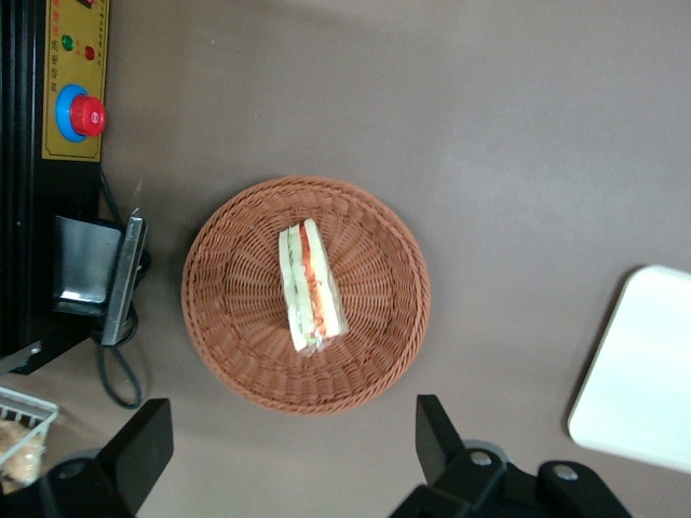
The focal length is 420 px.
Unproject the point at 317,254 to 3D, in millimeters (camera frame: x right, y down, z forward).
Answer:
(-34, -12, 466)

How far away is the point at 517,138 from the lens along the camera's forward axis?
505mm

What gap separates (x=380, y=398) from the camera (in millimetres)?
578

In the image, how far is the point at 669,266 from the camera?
53.6cm

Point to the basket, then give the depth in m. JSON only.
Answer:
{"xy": [233, 324], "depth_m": 0.546}

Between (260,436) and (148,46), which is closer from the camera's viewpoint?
(148,46)

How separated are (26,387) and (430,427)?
26.16 inches

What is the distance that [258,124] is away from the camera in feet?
1.652

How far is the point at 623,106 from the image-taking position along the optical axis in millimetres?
497

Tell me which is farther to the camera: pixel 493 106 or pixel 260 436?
pixel 260 436

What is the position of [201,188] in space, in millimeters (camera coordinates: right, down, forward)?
(-183, -95, 519)

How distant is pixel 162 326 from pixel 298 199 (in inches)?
10.12

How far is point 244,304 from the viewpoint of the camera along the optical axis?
0.540 m

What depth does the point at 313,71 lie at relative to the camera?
49.1 cm

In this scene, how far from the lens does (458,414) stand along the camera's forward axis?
0.582m

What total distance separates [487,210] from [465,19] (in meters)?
0.223

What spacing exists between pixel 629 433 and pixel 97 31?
839mm

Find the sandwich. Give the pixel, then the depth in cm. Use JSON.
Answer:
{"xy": [313, 284], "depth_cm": 44.9}

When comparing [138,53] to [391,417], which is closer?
[138,53]
